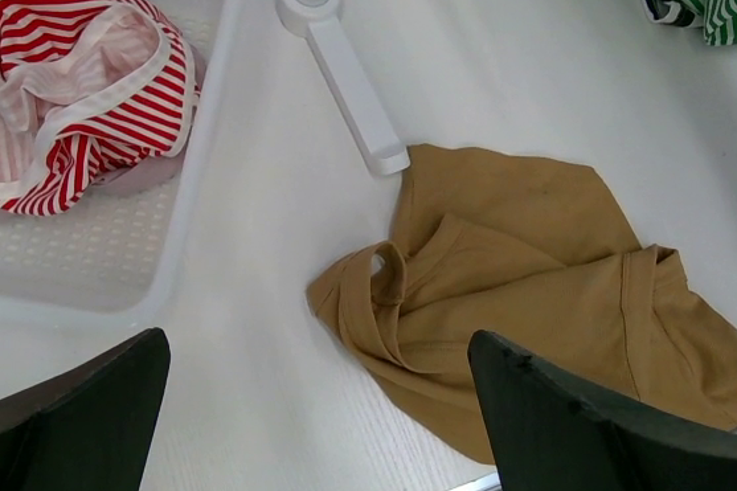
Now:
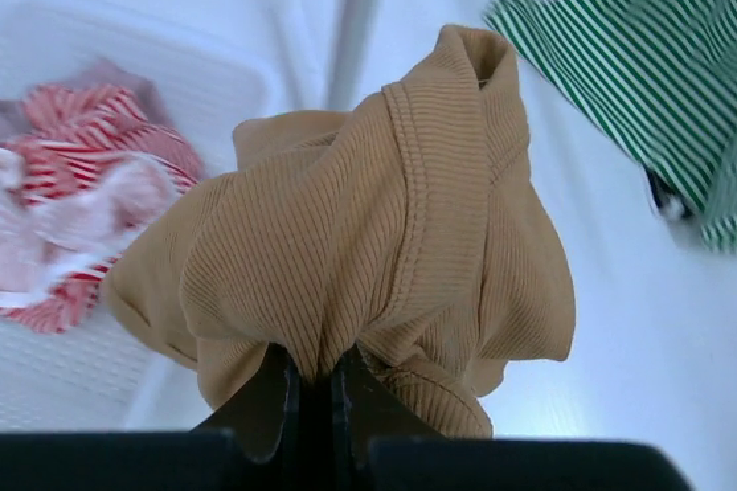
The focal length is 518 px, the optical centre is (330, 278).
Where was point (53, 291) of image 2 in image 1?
[51, 161]
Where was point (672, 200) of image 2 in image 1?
[668, 5]
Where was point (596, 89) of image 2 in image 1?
out of view
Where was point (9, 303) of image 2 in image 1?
[2, 194]
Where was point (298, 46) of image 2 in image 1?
out of view
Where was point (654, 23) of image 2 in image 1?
out of view
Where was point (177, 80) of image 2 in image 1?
out of view
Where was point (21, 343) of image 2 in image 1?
[24, 243]
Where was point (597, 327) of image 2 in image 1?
[610, 142]
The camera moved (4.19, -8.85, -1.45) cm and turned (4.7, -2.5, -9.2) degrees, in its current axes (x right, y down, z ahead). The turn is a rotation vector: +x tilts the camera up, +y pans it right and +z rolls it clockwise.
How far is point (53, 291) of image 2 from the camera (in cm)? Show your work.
Match in image 1: (51, 161)
Lens distortion: small
Without the rotation = (51, 161) rotated by (-4.7, 2.5, 9.2) degrees = (102, 167)
Shift in y = 167 - 291 = -124 px
Pixels from centre = 167 - 278 = -111 px
Depth = (focal length * move down - pixels from centre * move ahead) / shift = (518 * (-8.85) - (-111) * (-1.45)) / (-124) = (-4584.3 - 160.95) / (-124) = -4745.25 / (-124) = 38.3 cm
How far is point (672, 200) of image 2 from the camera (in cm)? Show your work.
Match in image 1: (668, 5)
Lens distortion: small
Without the rotation = (668, 5) rotated by (-4.7, 2.5, 9.2) degrees = (725, 108)
Shift in y = 108 - 200 = -92 px
Pixels from centre = 108 - 278 = -170 px
Depth = (focal length * move down - pixels from centre * move ahead) / shift = (518 * (-8.85) - (-170) * (-1.45)) / (-92) = (-4584.3 - 246.5) / (-92) = -4830.8 / (-92) = 52.5 cm
